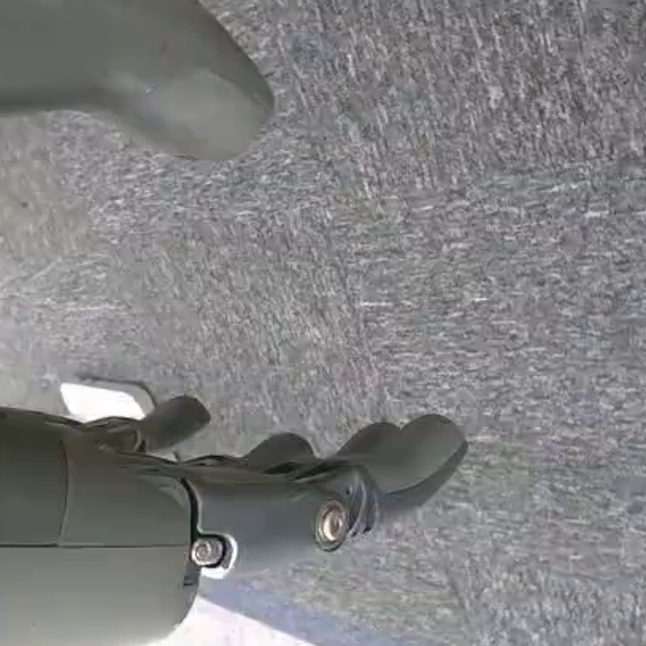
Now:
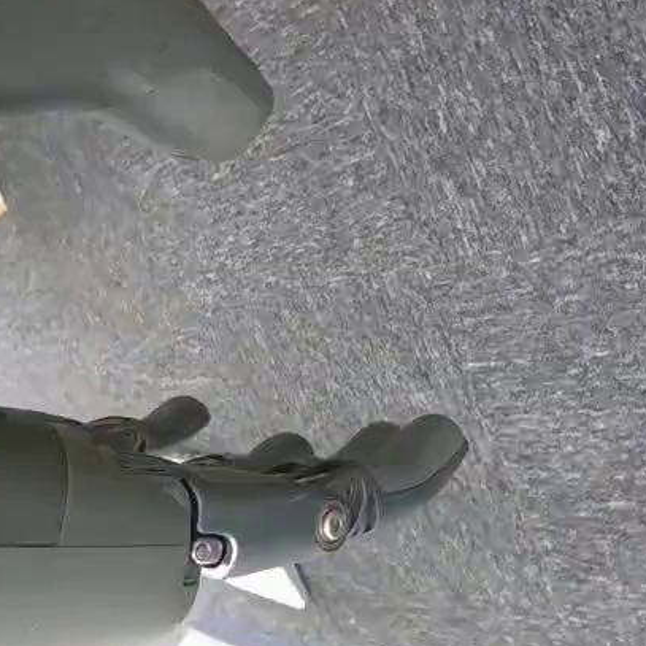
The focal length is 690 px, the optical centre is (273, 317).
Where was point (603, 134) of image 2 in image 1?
[496, 91]
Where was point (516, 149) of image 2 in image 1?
[418, 99]
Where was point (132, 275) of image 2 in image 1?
[39, 195]
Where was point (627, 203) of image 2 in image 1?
[512, 160]
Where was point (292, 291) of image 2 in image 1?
[199, 222]
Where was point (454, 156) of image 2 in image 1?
[360, 100]
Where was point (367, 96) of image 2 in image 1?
[282, 32]
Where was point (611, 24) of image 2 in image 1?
out of view
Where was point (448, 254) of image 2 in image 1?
[349, 196]
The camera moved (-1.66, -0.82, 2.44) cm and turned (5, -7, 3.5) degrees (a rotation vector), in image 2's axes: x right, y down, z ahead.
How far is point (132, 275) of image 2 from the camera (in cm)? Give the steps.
In image 1: (39, 195)
Lens distortion: small
Without the rotation = (39, 195) rotated by (-5, 7, -3.5) degrees = (127, 271)
Disparity in x = 127 - 132 = -5 px, too small to triangulate
Estimated depth ≈ 123.4 cm
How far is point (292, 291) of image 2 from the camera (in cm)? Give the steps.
In image 1: (199, 222)
Lens distortion: small
Without the rotation = (199, 222) rotated by (-5, 7, -3.5) degrees = (280, 285)
Disparity in x = 280 - 292 = -12 px
Pixels from centre = 280 - 273 = 7 px
Depth = (focal length · move right - pixels from centre · move ahead) / disparity = (690 · (-1.66) - 7 · 2.44) / (-12) = (-1145.4 - 17.08) / (-12) = -1162.48 / (-12) = 96.9 cm
